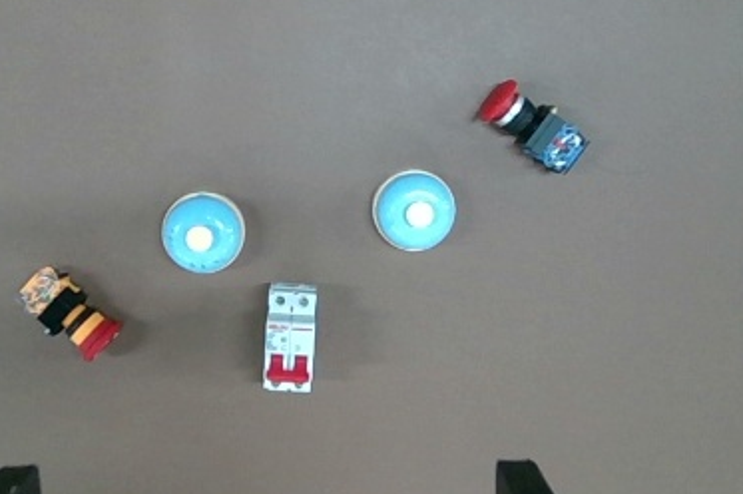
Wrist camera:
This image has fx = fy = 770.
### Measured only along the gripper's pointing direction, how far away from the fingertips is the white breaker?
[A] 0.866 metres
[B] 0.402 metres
[B]

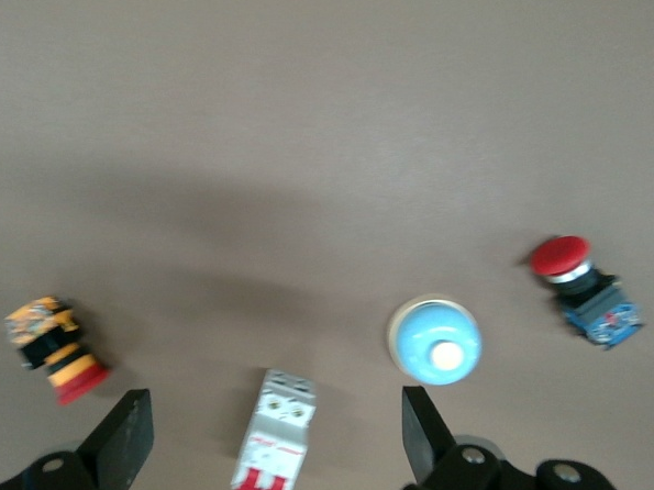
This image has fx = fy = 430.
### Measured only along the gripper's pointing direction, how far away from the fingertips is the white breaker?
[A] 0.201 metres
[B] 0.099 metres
[B]

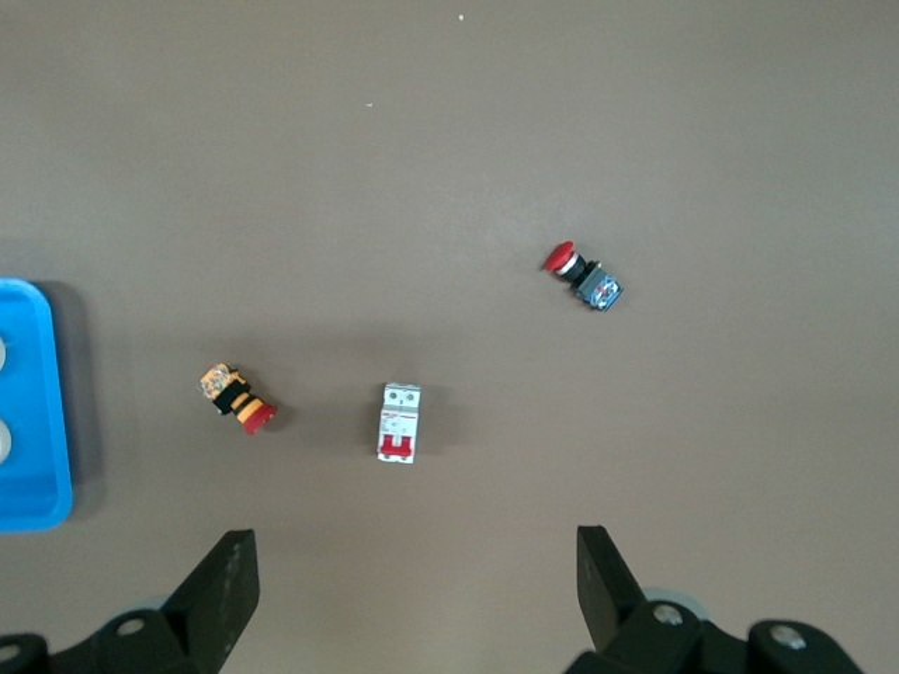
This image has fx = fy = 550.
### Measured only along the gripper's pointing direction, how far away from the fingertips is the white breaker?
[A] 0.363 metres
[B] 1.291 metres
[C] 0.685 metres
[A]

